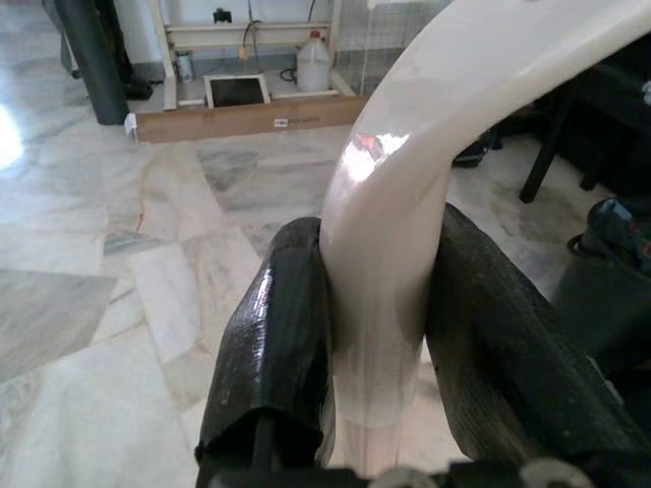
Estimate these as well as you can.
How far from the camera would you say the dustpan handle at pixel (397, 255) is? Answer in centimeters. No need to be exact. approximately 7 centimeters
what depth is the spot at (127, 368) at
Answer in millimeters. approximately 800 millimeters
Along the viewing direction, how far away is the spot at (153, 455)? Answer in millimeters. approximately 687 millimeters
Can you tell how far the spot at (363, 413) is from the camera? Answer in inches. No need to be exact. approximately 4 inches
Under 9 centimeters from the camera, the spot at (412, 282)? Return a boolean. true
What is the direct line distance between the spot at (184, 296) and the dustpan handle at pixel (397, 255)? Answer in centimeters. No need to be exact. approximately 93 centimeters
